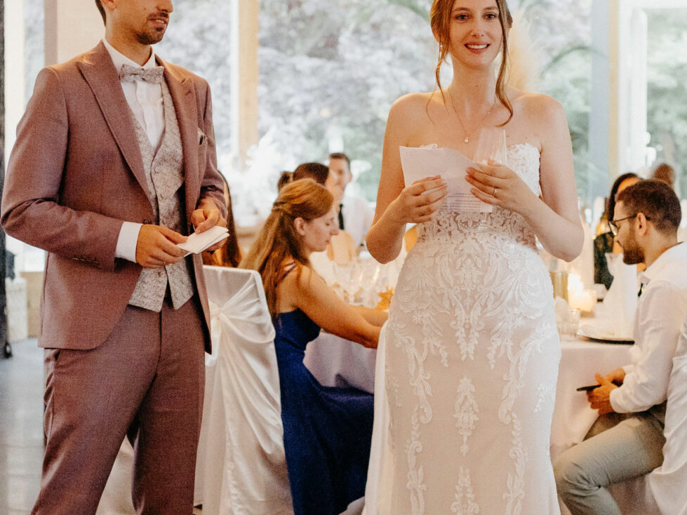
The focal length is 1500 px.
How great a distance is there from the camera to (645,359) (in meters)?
4.48

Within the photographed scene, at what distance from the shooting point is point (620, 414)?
4.66m

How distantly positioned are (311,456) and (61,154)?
5.34ft

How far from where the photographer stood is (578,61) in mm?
13564

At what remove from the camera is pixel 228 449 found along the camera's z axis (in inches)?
187

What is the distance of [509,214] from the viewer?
333 centimetres

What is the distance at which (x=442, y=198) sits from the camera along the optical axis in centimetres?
328

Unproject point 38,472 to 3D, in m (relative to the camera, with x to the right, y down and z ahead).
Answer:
(-1.40, 0.99, 6.91)

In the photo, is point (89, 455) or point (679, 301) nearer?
point (89, 455)

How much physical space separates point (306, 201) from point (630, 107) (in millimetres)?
9131

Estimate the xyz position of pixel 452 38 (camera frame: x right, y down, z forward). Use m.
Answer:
(0.24, -0.48, 3.32)

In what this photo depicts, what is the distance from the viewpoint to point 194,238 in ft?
11.3

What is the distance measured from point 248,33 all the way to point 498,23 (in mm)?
10062

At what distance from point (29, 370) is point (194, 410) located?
6936mm

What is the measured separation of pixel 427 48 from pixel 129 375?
1031cm

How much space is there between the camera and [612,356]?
4856 mm

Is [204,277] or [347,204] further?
[347,204]

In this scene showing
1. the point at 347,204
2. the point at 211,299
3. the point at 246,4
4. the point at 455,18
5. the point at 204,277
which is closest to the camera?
the point at 455,18

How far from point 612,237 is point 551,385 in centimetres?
291

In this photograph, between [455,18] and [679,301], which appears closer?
[455,18]

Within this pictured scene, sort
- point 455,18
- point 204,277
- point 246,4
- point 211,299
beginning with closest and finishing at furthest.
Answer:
point 455,18
point 204,277
point 211,299
point 246,4

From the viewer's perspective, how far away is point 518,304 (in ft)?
10.8

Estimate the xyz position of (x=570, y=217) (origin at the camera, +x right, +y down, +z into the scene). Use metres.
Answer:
(0.52, -0.09, 3.41)
